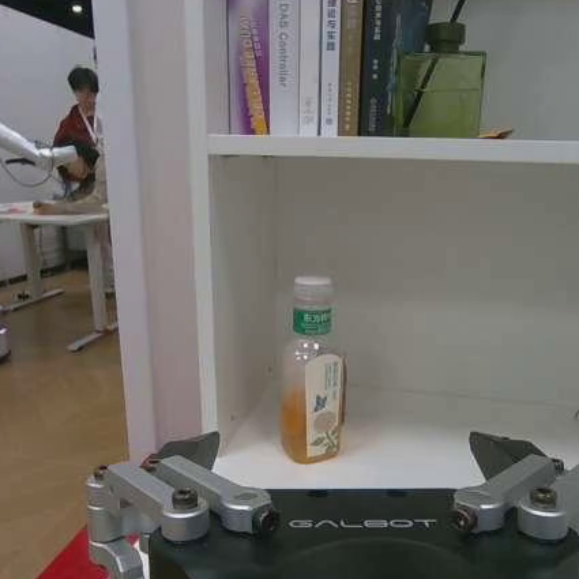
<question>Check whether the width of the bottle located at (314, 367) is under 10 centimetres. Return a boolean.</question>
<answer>true</answer>
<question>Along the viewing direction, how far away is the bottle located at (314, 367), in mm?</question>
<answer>561 millimetres</answer>
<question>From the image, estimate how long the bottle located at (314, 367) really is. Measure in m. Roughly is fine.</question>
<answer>0.21 metres</answer>
